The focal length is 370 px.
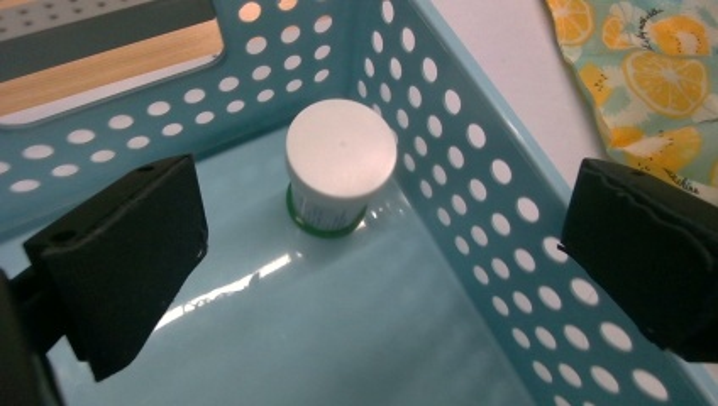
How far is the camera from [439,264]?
18.0 centimetres

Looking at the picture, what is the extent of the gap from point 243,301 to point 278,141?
0.267 feet

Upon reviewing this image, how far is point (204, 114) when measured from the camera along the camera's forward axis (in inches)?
6.42

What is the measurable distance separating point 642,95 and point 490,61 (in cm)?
8.9

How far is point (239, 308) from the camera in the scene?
0.161 metres

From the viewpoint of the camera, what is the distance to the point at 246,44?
0.142 m

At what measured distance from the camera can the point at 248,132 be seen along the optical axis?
0.618 feet

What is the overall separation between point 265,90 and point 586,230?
14.2 centimetres

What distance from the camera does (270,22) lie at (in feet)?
0.457

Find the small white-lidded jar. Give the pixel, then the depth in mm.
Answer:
(339, 166), 129 mm

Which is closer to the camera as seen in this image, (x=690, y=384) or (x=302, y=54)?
(x=690, y=384)

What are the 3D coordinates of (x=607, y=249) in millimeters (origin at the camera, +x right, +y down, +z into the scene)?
(52, 10, 77)

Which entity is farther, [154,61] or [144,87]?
[154,61]

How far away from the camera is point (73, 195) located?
163mm

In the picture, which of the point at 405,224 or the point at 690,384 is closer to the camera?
the point at 690,384

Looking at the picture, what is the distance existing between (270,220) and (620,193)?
14.1cm

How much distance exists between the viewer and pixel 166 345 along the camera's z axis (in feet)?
0.504

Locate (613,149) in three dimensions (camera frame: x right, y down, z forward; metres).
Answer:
(0.144, -0.030, 0.206)
